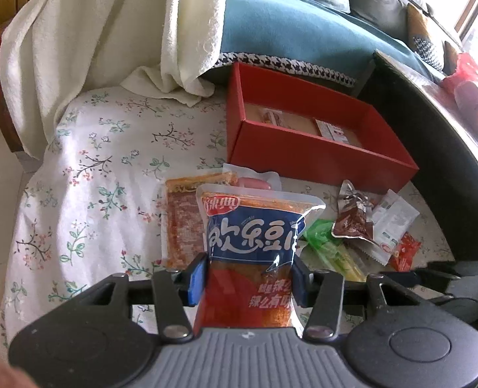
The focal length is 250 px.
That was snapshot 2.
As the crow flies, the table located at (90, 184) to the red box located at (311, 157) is 258 mm.
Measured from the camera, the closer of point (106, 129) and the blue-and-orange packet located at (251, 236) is the blue-and-orange packet located at (251, 236).
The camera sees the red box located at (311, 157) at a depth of 288 mm.
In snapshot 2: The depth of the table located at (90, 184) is 232 mm.
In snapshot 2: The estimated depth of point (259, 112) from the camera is 400 mm.
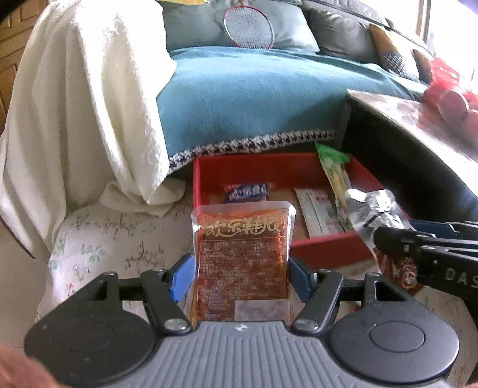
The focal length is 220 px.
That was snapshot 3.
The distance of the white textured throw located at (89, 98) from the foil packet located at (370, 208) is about 330 mm.
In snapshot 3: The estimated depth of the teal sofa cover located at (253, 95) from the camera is 316 mm.
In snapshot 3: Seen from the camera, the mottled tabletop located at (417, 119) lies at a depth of 325 mm.
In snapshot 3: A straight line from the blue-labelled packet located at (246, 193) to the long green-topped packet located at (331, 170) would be 151 mm long.
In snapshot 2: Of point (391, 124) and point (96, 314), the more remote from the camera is point (391, 124).
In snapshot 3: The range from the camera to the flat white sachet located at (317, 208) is 343 mm.
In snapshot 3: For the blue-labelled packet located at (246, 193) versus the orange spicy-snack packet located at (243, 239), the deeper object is the blue-labelled packet.
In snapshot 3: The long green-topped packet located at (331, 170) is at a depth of 349 mm.
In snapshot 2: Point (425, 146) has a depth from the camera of 357 mm.
